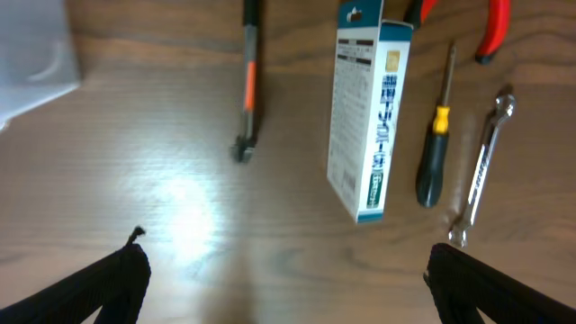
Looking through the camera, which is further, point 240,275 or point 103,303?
point 240,275

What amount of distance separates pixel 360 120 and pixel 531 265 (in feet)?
1.117

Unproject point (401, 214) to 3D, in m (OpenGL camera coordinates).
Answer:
(0.123, -0.057, -0.308)

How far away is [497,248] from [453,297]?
336 millimetres

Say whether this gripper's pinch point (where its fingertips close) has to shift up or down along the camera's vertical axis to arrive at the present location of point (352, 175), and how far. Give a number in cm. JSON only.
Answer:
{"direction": "up", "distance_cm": 2.4}

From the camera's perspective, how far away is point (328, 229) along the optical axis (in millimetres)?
305

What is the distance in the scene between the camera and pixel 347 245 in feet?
1.036

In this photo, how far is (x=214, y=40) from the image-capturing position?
0.744ft

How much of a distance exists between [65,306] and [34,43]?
0.238 m

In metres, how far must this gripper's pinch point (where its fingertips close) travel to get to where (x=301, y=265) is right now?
0.240

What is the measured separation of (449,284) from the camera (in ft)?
0.274

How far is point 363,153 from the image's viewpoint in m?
0.194

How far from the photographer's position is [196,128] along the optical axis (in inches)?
9.91

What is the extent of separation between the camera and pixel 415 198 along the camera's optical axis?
0.992 feet

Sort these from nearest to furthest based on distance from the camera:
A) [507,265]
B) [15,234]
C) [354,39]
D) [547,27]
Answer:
[354,39] → [547,27] → [15,234] → [507,265]

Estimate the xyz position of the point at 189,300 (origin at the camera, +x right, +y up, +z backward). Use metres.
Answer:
(-0.107, -0.155, -0.323)

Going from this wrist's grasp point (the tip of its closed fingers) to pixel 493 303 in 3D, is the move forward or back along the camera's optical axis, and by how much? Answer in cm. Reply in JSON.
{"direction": "back", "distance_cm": 2.8}

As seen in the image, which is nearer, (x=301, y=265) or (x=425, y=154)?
(x=425, y=154)

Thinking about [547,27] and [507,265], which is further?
[507,265]

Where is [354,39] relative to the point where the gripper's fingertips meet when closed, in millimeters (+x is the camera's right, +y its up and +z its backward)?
(47, 117, -101)

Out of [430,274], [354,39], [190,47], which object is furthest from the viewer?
[190,47]

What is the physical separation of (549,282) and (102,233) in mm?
533

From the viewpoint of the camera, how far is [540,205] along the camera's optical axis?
1.063 ft

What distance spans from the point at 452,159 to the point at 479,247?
0.419 ft

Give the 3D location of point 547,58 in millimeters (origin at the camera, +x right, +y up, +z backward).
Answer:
(235, 92, -259)

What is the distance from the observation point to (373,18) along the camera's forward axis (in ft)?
0.550

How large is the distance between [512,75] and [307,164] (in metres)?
0.203
